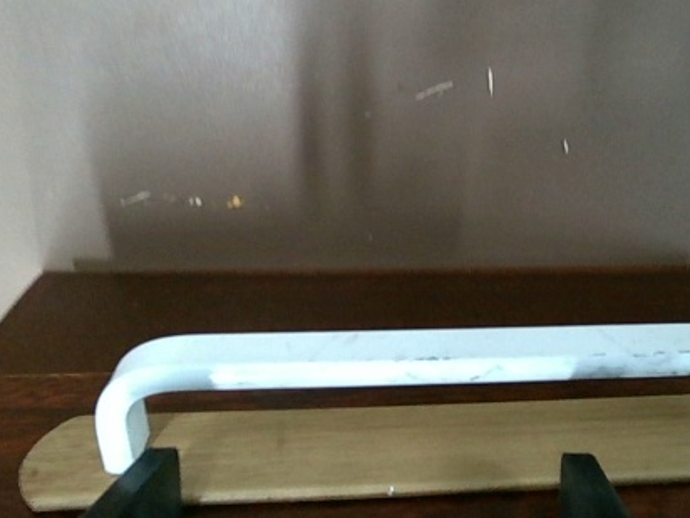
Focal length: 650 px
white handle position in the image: column 431, row 364
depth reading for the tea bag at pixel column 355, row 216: can't see any tea bag
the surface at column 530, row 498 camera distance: 0.16 m
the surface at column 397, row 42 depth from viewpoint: 0.26 m
